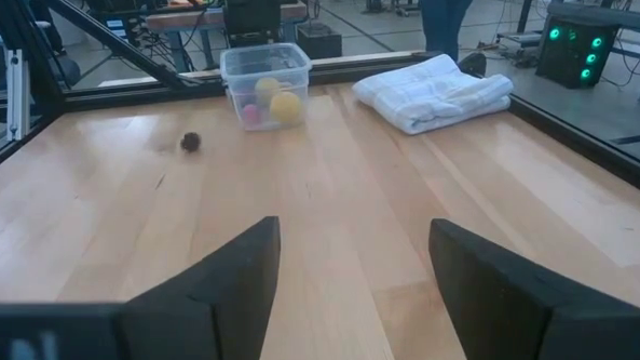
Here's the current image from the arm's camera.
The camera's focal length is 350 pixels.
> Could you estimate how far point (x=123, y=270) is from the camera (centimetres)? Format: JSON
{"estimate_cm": 28.8}
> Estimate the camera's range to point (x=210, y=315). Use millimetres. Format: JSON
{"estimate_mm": 62}
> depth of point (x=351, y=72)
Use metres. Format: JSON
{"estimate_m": 0.666}
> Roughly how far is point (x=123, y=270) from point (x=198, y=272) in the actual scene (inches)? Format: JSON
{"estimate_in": 10.2}
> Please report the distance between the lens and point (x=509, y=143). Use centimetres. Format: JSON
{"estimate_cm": 42.8}
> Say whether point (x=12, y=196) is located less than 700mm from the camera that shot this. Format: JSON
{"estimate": true}
